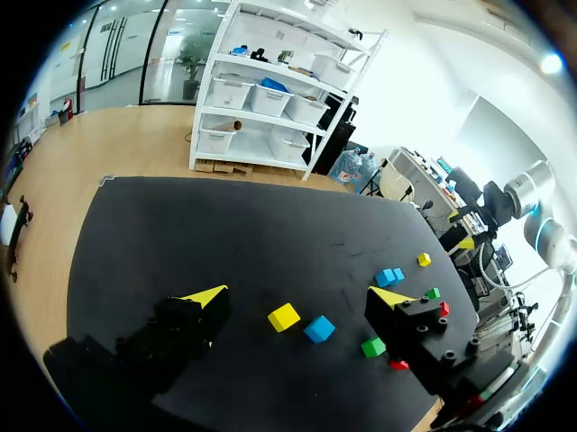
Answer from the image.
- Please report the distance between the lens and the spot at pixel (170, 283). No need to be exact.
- ~0.2 meters
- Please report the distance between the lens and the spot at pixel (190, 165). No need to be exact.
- ~1.4 meters
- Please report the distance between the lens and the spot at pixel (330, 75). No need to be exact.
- ~1.1 meters
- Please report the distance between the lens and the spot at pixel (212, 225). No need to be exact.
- ~0.3 meters
